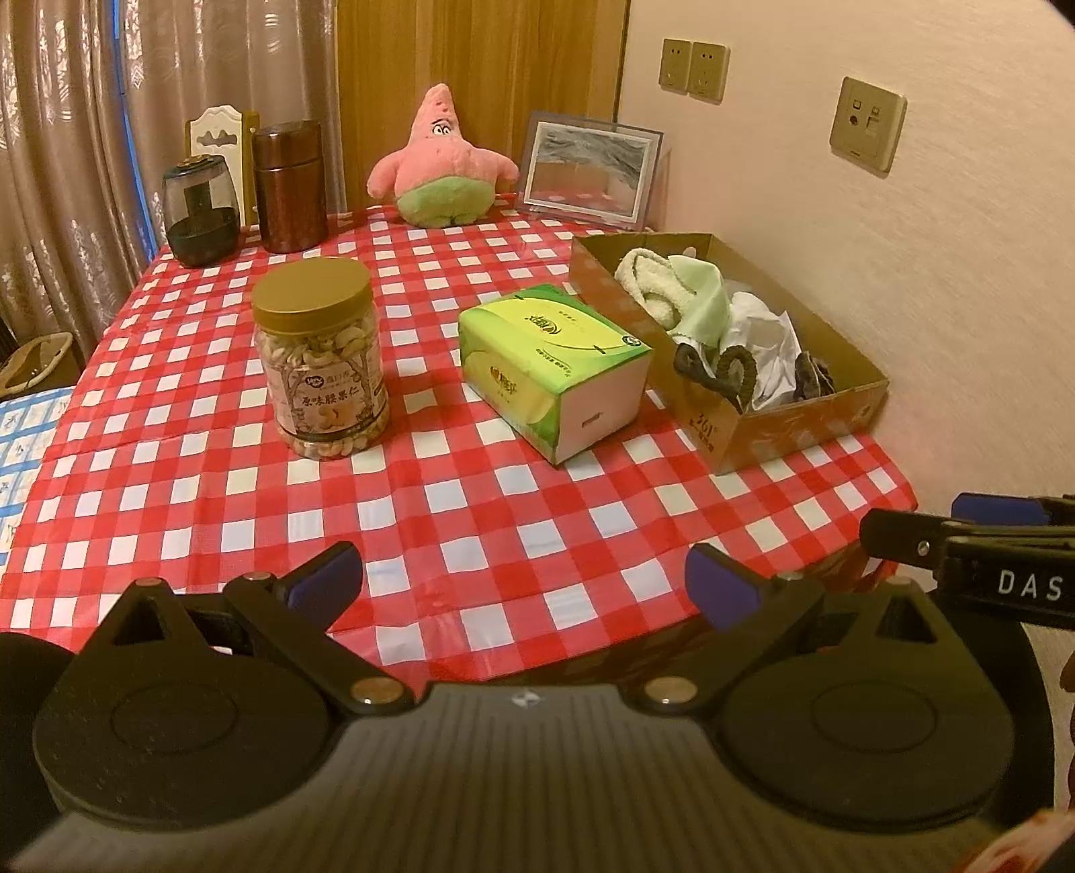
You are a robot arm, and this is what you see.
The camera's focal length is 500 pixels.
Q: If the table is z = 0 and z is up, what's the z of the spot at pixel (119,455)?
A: approximately 0.0 in
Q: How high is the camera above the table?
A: approximately 11.3 in
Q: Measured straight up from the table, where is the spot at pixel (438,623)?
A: approximately 0.0 in
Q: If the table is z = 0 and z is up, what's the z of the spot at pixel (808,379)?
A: approximately 2.3 in
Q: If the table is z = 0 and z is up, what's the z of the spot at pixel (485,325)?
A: approximately 3.0 in
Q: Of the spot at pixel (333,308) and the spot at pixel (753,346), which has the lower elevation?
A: the spot at pixel (753,346)
